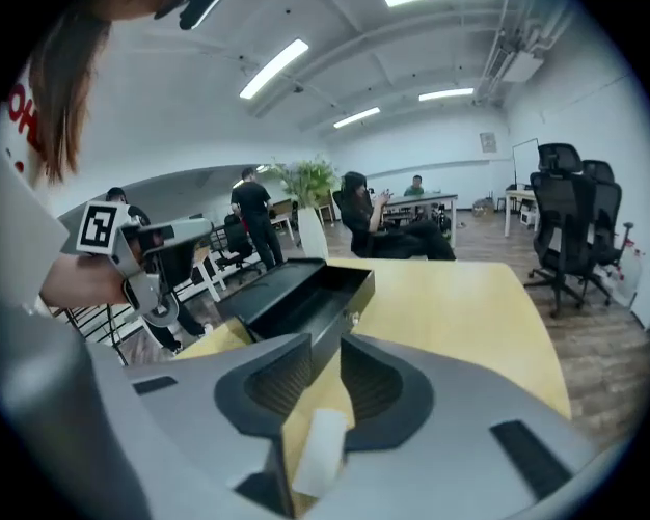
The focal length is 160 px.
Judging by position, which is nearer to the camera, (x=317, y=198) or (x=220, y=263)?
(x=317, y=198)

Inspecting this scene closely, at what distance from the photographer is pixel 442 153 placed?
319.2 centimetres

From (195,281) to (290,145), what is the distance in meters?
4.079

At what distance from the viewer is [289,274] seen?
381mm

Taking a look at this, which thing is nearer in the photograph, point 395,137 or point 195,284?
point 195,284

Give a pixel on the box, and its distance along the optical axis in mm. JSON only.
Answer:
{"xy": [305, 295], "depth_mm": 349}

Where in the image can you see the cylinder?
[317, 455]

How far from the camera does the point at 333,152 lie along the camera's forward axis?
4775mm

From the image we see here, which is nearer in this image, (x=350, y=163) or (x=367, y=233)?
(x=367, y=233)

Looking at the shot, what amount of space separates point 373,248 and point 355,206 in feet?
1.203

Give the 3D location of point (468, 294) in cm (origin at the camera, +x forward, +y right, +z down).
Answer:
(25.0, 29.2, 7.1)

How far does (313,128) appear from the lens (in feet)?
12.549

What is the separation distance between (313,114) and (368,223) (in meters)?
4.404

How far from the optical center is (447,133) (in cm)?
284.4

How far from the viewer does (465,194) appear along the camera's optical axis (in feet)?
11.130

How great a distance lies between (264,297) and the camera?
0.975ft

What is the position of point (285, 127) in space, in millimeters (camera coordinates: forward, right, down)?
(3493, -1108, -3671)

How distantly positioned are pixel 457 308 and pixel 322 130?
19.003 ft

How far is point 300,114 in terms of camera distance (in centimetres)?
327.5

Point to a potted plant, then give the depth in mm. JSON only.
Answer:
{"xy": [309, 218], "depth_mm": 435}
